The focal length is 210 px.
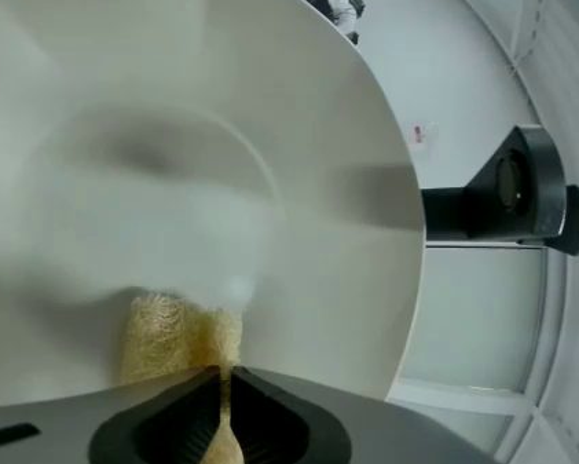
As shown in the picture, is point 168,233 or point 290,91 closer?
point 168,233

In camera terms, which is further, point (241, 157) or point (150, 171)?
point (241, 157)

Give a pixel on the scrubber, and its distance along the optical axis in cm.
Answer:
(168,338), 9.2 cm

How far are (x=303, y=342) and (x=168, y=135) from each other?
0.168 meters

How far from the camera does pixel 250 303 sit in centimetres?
14.7

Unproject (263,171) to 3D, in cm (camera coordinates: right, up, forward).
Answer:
(-1.9, 4.8, 16.3)

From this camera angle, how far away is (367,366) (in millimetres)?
118

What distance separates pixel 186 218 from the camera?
0.125 metres

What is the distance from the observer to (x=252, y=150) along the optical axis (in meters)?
0.156

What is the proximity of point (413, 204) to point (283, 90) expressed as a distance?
4.71 inches

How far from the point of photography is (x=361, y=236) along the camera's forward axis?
162 mm

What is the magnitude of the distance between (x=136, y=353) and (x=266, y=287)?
0.102 metres

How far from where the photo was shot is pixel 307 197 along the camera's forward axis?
0.172 meters

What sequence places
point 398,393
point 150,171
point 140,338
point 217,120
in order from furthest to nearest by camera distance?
point 398,393 > point 217,120 > point 150,171 > point 140,338

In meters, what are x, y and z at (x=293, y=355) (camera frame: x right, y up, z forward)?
(0.007, -0.085, 0.130)

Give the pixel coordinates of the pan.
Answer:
(134, 130)

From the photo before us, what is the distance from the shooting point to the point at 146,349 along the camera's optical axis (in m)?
0.084

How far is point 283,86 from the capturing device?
0.138 meters

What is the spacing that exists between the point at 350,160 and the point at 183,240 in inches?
5.24
